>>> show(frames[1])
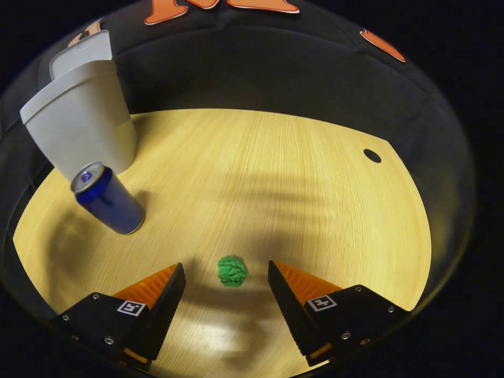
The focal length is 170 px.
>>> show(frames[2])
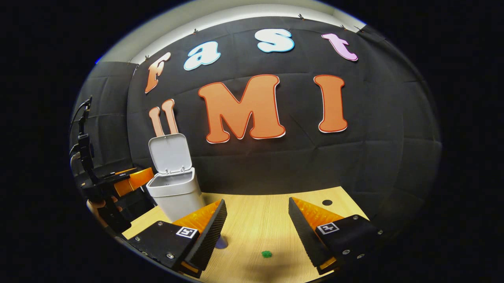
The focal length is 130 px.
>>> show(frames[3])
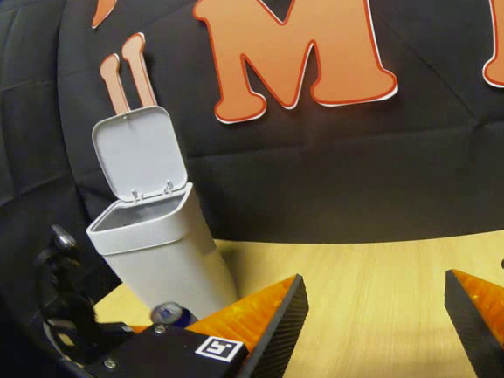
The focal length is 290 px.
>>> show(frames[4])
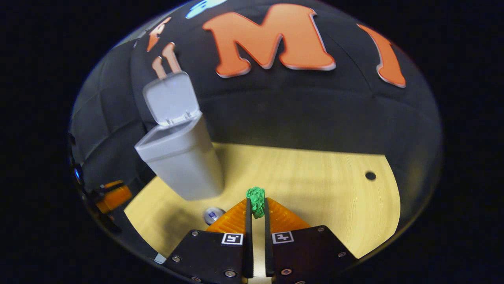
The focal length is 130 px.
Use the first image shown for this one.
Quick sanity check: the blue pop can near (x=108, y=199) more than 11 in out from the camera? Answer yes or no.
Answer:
No
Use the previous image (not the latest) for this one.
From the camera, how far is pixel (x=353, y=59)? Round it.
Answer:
Approximately 16 in
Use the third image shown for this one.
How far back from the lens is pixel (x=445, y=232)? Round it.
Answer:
Approximately 20 in
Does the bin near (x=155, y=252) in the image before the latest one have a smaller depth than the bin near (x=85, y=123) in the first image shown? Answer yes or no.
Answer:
No
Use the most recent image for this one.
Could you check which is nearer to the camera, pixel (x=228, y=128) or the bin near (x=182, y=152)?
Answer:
The bin near (x=182, y=152)
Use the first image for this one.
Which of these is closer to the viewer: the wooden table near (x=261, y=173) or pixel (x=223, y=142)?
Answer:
The wooden table near (x=261, y=173)
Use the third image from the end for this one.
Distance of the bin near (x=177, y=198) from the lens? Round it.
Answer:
Approximately 15 in
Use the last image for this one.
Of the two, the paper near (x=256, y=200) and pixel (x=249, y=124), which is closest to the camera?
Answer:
The paper near (x=256, y=200)
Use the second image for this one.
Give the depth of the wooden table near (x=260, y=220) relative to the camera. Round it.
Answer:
Approximately 19 in
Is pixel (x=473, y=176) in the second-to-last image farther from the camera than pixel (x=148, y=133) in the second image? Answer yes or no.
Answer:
No
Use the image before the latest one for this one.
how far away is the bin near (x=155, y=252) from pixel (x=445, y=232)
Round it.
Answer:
Approximately 24 in
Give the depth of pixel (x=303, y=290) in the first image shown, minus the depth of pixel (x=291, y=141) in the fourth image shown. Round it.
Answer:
-17 in
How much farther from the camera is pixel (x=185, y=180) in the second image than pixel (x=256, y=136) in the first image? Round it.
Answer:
7 in
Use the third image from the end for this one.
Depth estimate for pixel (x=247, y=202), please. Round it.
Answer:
Approximately 25 in
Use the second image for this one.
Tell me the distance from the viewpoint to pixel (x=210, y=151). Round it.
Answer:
Approximately 24 in
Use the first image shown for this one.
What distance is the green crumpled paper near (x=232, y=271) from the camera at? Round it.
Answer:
Approximately 7 in
